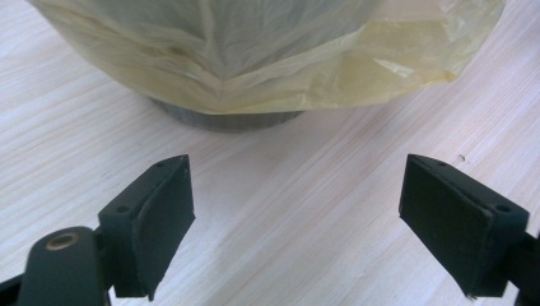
[request] Estimate the distance from the camera to pixel (162, 233). Roughly is fine.
[reply] 77 mm
[request] How far does the camera sit from pixel (456, 237)? Roughly is fine.
[reply] 75 mm
[request] Let me know whether pixel (473, 86) is farther from the camera than 200 mm.
[reply] yep
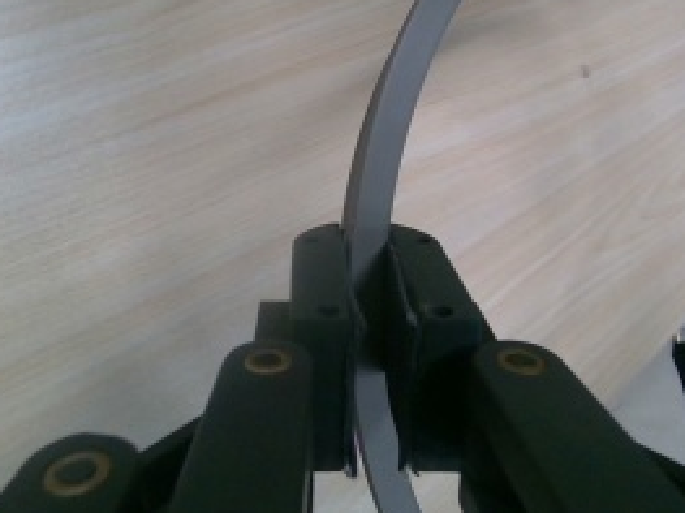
[request] Estimate the distance from the camera to pixel (269, 24). Roughly is fine.
[reply] 172 mm
[request] How far does the camera sit from pixel (110, 27)? Roughly is fine.
[reply] 145 mm
[request] Let me know whether pixel (87, 282) is farther from the camera than 400 mm.
[reply] nope
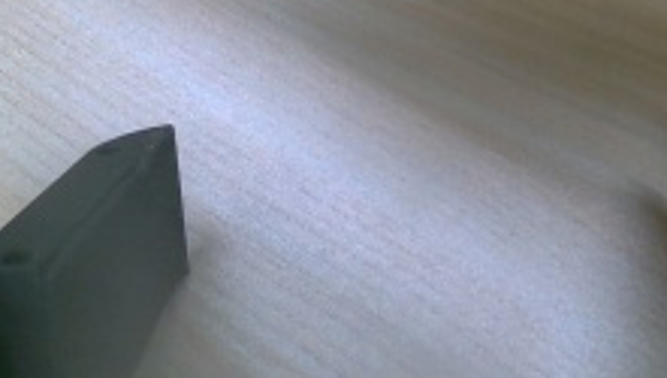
[request] Estimate the distance from the camera to pixel (25, 52). Roughly is fine.
[reply] 124 mm
[request] How far does the camera sit from pixel (448, 204)? Roughly is fine.
[reply] 107 mm
[request] Let me know whether pixel (568, 1) is farther from the camera than 60 mm.
[reply] yep
